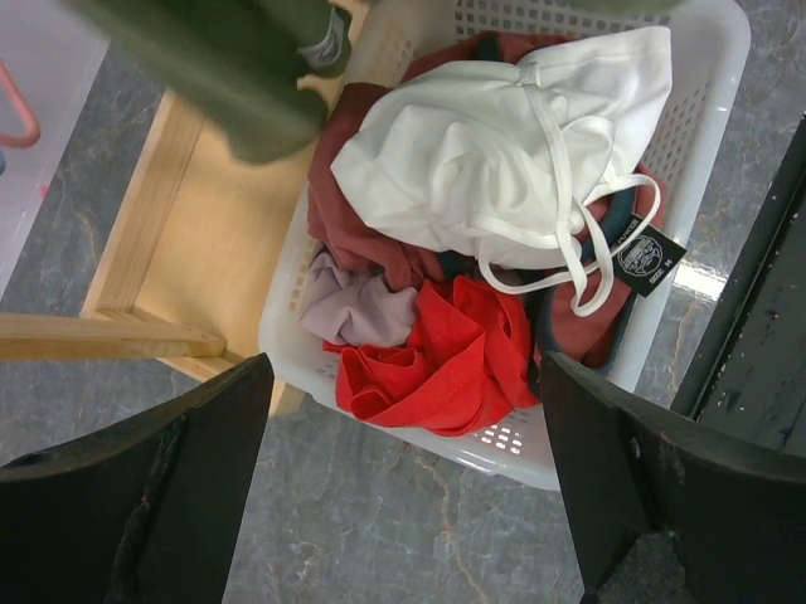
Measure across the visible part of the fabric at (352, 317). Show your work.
True span ≈ 5.7 cm
Edge pixels: (341, 344), (370, 275)
Apparent span = sqrt((370 - 341)^2 + (344 - 275)^2) = 75 px
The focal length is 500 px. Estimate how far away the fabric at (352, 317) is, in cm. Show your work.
Distance = focal length * true span / apparent span = 500 * 5.7 / 75 = 38.0 cm
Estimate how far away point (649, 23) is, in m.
0.338
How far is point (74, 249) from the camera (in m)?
0.564
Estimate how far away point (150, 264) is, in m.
0.528
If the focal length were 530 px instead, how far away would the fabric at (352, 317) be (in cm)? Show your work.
Distance = focal length * true span / apparent span = 530 * 5.7 / 75 = 40.3 cm
